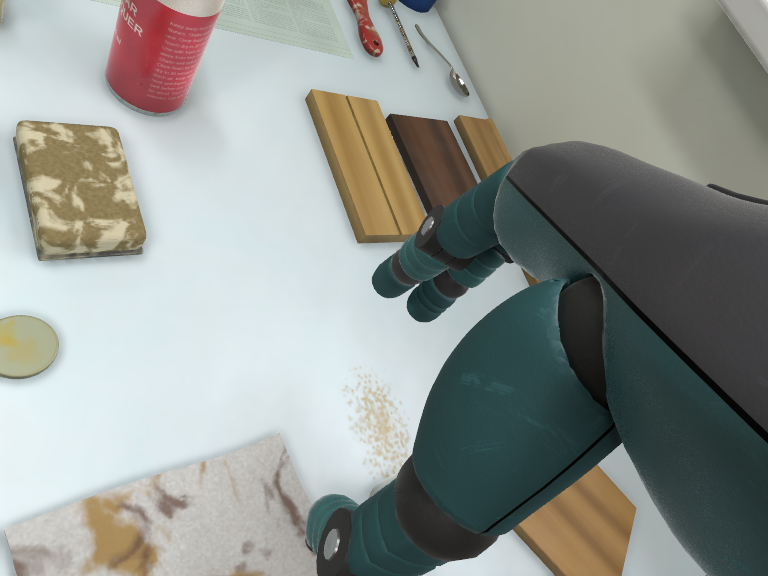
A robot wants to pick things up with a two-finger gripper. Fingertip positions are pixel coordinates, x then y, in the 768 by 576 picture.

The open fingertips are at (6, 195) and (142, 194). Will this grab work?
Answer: Yes

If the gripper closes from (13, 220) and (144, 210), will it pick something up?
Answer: Yes

